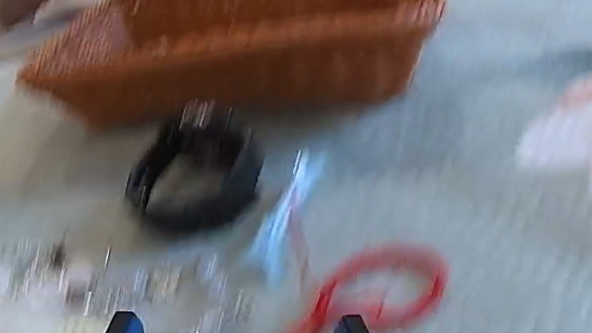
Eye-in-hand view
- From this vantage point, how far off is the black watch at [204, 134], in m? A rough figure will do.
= 0.25
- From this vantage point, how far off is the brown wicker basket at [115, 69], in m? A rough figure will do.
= 0.28
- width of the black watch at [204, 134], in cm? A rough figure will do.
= 7
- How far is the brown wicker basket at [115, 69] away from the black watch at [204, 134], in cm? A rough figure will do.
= 8
